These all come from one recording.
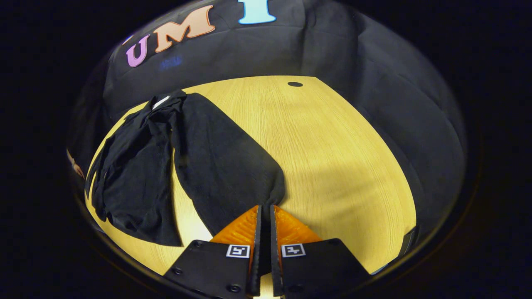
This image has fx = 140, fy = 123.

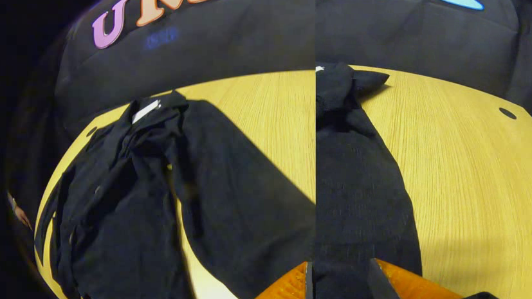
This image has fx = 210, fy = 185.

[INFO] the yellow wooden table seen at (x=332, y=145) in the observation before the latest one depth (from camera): 8.0 inches.
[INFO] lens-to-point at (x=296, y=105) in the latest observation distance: 15.3 inches.
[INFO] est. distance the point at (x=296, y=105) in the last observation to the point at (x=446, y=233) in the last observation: 13.3 inches.
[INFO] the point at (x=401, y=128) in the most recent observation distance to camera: 11.6 inches.
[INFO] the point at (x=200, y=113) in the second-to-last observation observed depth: 10.7 inches.
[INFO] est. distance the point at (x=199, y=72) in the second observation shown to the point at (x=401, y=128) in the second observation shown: 26.3 inches.
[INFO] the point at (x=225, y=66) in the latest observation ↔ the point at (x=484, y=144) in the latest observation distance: 29.3 inches.
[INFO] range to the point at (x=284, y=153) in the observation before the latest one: 7.9 inches.
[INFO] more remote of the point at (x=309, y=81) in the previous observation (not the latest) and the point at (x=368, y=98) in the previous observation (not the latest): The point at (x=368, y=98) in the previous observation (not the latest).
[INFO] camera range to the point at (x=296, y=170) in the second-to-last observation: 7.1 inches.
